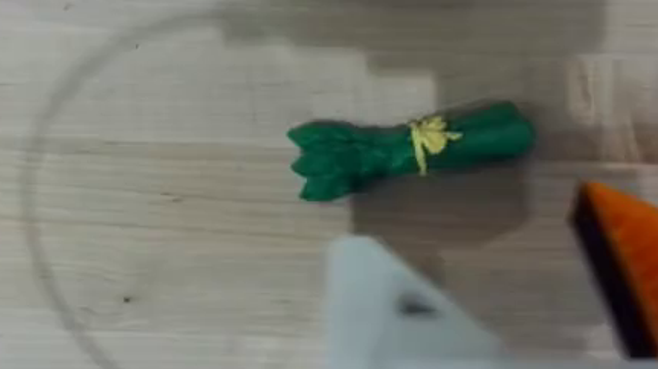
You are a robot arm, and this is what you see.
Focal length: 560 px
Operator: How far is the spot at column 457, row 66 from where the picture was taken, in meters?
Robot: 0.239 meters
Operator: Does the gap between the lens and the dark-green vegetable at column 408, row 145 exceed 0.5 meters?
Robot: no
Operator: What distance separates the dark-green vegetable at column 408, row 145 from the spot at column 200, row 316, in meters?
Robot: 0.130 meters
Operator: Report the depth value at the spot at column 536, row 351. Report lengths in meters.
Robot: 0.260 meters
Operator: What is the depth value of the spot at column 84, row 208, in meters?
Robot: 0.269 meters
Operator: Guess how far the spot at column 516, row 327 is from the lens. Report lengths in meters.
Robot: 0.258 meters
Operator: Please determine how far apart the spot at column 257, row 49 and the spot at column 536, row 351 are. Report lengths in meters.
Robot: 0.192 meters
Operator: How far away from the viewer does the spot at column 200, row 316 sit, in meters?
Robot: 0.274 meters
